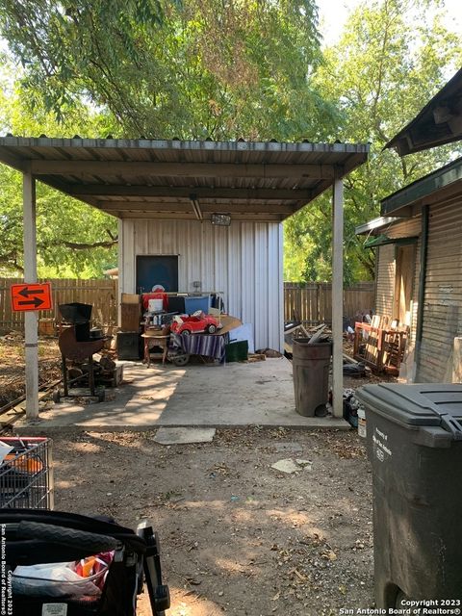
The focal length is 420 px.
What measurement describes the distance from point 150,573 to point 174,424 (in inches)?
146

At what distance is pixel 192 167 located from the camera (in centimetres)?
533

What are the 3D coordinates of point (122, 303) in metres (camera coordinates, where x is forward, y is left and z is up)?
(9.35, 2.40, 0.10)

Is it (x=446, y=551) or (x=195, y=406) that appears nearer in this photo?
(x=446, y=551)

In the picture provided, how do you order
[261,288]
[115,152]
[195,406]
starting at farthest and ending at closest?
[261,288] > [195,406] > [115,152]

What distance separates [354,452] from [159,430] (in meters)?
2.22

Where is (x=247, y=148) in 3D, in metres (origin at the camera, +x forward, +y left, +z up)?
(4.66, -0.19, 1.76)

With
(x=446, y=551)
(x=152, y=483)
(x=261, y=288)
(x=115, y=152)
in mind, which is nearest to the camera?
(x=446, y=551)

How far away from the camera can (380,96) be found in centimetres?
1647

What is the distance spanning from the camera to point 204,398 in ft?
20.3

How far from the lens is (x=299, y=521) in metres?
3.08

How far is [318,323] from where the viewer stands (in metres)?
15.3

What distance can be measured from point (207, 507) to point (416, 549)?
74.4 inches

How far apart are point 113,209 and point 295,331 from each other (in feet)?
18.1

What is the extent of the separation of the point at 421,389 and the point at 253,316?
8.14 m

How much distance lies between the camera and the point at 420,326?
740 centimetres

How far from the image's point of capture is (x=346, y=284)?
15.6 m

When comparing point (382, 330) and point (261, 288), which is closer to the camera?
point (382, 330)

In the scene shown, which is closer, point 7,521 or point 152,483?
point 7,521

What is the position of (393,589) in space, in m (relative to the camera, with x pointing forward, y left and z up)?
(1.94, -0.75, -1.29)

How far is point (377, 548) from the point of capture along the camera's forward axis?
2.04 meters

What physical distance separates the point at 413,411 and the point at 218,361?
730 centimetres

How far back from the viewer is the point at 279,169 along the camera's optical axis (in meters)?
5.33
